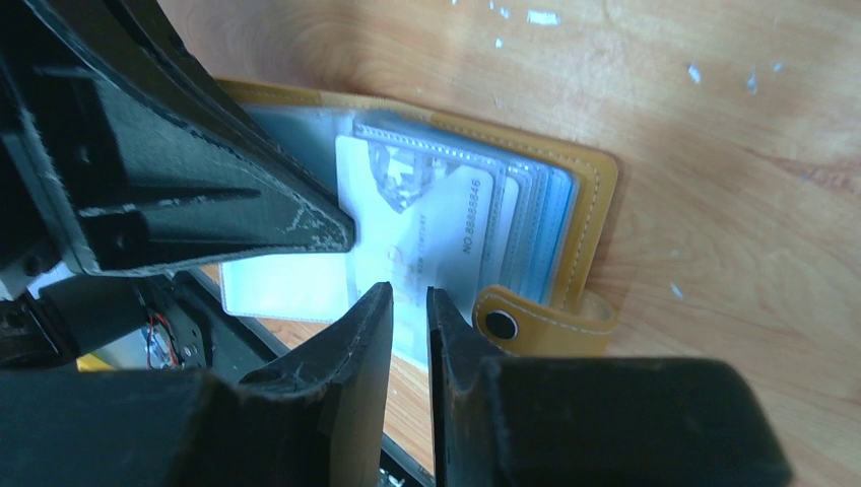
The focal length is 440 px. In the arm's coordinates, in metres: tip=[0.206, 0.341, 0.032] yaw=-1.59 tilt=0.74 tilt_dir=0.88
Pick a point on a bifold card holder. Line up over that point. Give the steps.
Bifold card holder: at (473, 198)
Spot straight below the gripper: (417, 287)
Gap right in the image ≈ 0.019 m
Gap up in the image ≈ 0.036 m
Image right, in the arm's axes = (cos(yaw), sin(yaw)) = (cos(-1.59), sin(-1.59)) = (-0.019, -1.000)
Image up, in the arm's axes = (-sin(yaw), cos(yaw)) = (1.000, -0.019)
Move = gap right × image right + gap up × image up = 0.019 × (-0.019, -1.000) + 0.036 × (1.000, -0.019) = (0.036, -0.020) m
Target = tip + move = (0.206, 0.341) + (0.036, -0.020) = (0.242, 0.321) m
Distance to move = √(0.036² + (-0.020)²) = 0.041 m
Lined up before the move (within 0.02 m)? 0.041 ≥ 0.02, so no
